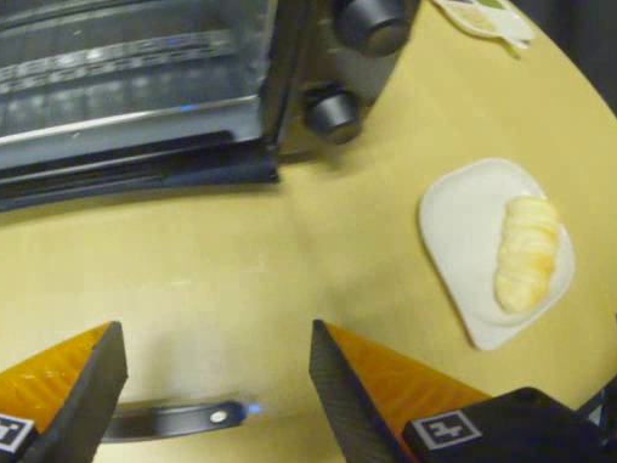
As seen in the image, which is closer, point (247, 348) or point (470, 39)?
point (247, 348)

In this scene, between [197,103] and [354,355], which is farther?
[197,103]

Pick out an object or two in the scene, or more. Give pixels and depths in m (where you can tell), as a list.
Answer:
- round wooden table [220,275]: 0.240 m
- small printed card [480,7]: 0.429 m
- black toaster oven [74,44]
- white plate [462,227]: 0.286 m
- pale yellow ridged pastry [527,253]: 0.272 m

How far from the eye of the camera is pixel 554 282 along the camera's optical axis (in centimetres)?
27.6

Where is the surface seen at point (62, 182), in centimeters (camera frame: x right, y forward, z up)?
(-14.8, 20.7, 3.1)

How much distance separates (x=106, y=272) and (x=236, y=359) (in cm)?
10.0

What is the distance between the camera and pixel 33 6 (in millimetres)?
240

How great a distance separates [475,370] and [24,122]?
36.8 centimetres

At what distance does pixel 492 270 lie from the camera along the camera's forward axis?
27.7 centimetres

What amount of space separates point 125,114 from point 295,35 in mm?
126

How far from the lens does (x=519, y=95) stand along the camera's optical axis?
37.9cm

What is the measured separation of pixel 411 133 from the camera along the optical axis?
320 mm

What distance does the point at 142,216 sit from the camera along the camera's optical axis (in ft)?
0.80

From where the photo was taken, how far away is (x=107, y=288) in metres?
0.22

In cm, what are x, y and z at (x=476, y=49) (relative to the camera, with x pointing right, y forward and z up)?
(21.6, 40.3, 23.6)

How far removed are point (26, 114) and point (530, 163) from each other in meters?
0.43

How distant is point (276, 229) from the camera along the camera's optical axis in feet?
0.86

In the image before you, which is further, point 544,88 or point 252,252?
point 544,88
